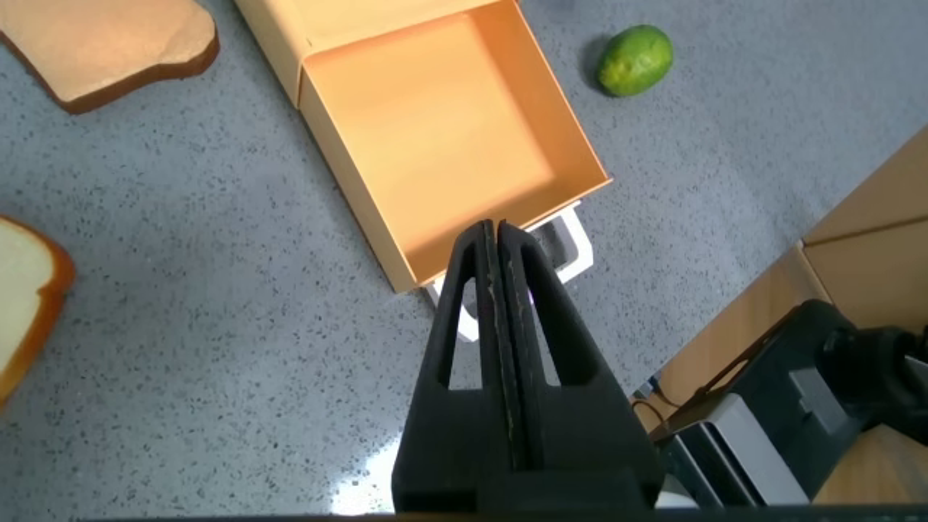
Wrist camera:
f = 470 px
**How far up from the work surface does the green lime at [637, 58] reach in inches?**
It stands 2.4 inches high.

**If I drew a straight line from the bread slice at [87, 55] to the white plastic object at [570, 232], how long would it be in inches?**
Around 14.6 inches, point to point.

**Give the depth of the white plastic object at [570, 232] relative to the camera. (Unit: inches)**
The camera is 15.8 inches from the white plastic object at [570, 232].

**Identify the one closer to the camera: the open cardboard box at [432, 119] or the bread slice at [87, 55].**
The nearer one is the bread slice.

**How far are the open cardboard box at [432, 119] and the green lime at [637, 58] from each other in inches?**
Just about 8.3 inches.

